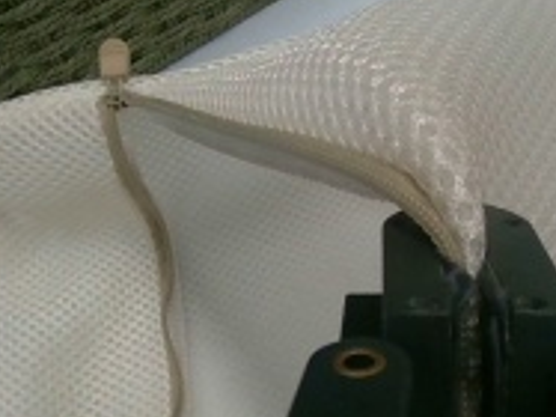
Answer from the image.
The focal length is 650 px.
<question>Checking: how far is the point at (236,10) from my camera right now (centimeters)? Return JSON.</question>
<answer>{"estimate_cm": 36.9}</answer>
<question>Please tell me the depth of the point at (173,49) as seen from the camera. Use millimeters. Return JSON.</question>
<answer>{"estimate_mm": 365}</answer>
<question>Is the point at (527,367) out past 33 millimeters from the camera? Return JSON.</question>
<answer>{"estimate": true}</answer>
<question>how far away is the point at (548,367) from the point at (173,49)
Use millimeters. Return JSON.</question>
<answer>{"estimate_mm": 322}</answer>
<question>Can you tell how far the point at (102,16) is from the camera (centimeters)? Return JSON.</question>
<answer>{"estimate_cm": 33.2}</answer>
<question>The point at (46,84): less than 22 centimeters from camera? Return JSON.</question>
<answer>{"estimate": false}</answer>
